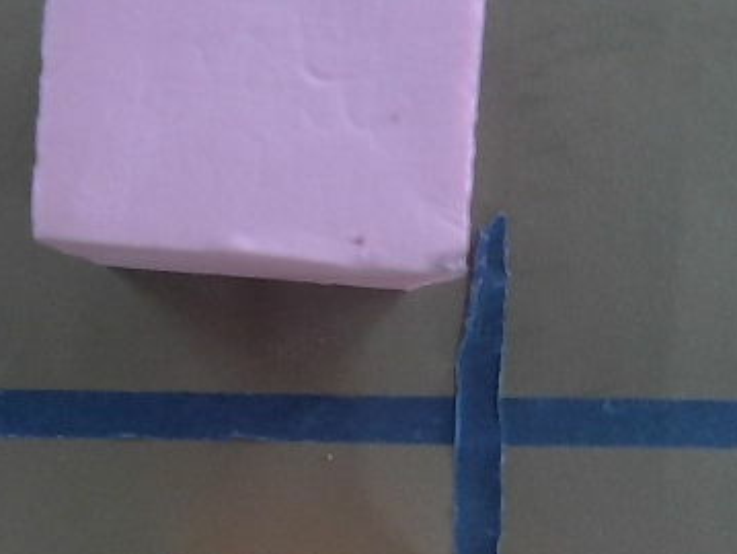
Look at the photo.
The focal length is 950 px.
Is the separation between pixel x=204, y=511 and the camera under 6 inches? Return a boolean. false
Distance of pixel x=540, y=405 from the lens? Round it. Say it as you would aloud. eight inches
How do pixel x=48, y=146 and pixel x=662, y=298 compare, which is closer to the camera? pixel x=48, y=146
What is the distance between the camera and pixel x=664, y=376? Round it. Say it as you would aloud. eight inches
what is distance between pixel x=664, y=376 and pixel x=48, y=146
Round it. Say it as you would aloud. five inches
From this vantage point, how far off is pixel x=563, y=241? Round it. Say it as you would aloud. eight inches
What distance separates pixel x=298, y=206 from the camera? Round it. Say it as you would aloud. five inches
